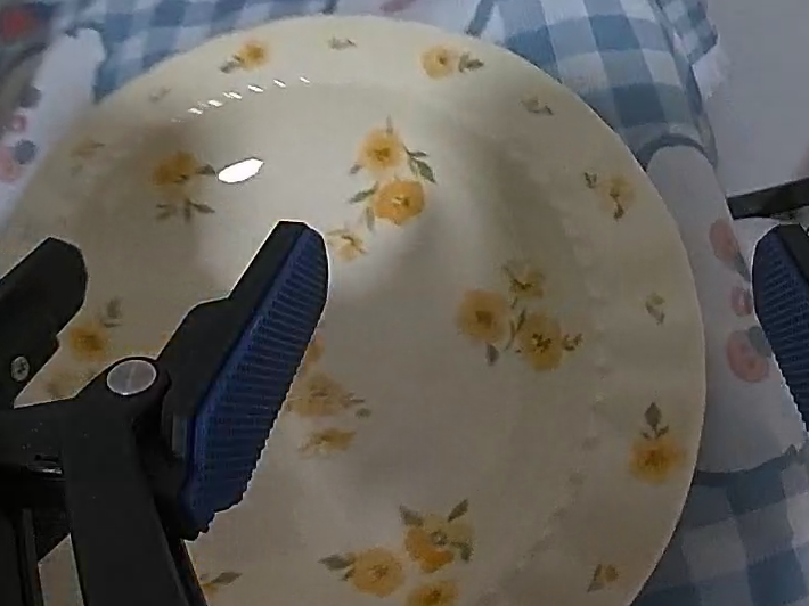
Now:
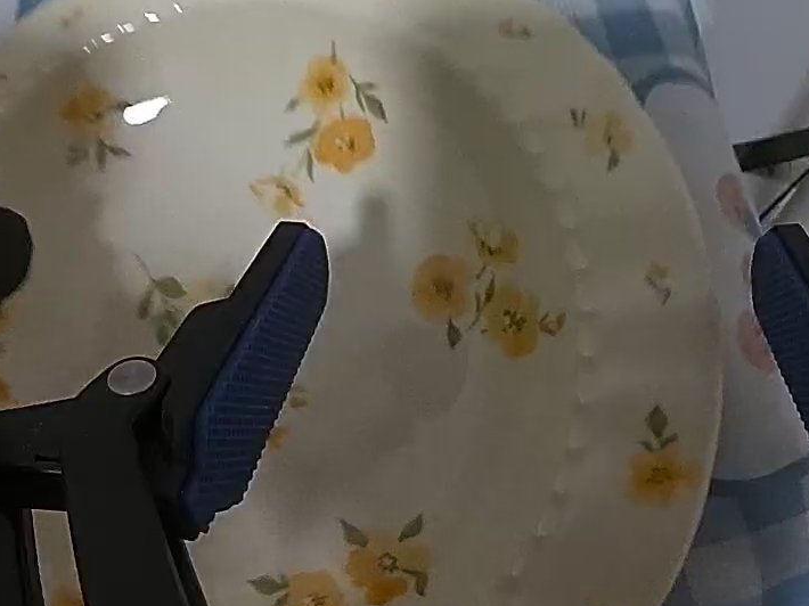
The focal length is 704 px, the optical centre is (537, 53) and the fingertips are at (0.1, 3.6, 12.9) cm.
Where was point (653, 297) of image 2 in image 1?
[651, 320]
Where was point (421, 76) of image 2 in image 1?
[460, 146]
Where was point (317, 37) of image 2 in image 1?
[375, 113]
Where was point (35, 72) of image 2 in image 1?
[130, 141]
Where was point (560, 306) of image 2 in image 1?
[577, 328]
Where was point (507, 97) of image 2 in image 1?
[533, 162]
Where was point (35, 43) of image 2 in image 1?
[127, 116]
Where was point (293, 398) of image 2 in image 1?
[356, 407]
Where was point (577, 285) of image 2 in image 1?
[592, 311]
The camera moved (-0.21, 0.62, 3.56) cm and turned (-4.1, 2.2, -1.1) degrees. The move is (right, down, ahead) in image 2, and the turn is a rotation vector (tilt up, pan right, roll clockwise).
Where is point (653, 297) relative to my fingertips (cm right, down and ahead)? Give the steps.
Same point in image 1: (651, 320)
Lens distortion: large, but it has little effect on this depth
With the camera's turn undone = (651, 320) rotated by (4.1, -2.2, 1.1) degrees = (617, 264)
Shift in x = 617 - 653 = -36 px
Pixels from centre = 617 - 537 = 80 px
Depth = (focal length * move right - pixels from centre * move ahead) / shift = (704 * (-0.21) - 80 * 3.56) / (-36) = (-147.84 - 284.8) / (-36) = -432.64 / (-36) = 12.0 cm
Right of the camera ~ 2.1 cm
Down from the camera ~ 4.4 cm
From the fingertips = (right, down, depth) - fingertips = (2.1, 4.4, 12.0) - (0.1, 3.6, 12.9) = (2.0, 0.8, -0.9) cm
Between the fingers? yes
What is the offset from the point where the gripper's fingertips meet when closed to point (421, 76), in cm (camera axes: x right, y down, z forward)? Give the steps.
Same point in image 1: (460, 146)
Lens distortion: small
With the camera's turn undone = (460, 146) rotated by (4.1, -2.2, 1.1) degrees = (432, 94)
Shift in y = 94 - 76 = 18 px
Pixels from centre = 94 - 53 = 41 px
Depth = (focal length * move down - pixels from centre * move ahead) / shift = (704 * 0.62 - 41 * 3.56) / 18 = (436.48 - 145.96) / 18 = 290.52 / 18 = 16.1 cm
Right of the camera = (x - centre x) * depth / focal length = (421 - 537) * 16.1 / 704 = -2.7 cm
Down from the camera = (y - centre y) * depth / focal length = (76 - 53) * 16.1 / 704 = 0.5 cm
From the fingertips = (right, down, depth) - fingertips = (-2.7, 0.5, 16.1) - (0.1, 3.6, 12.9) = (-2.8, -3.1, 3.2) cm
Between the fingers? no
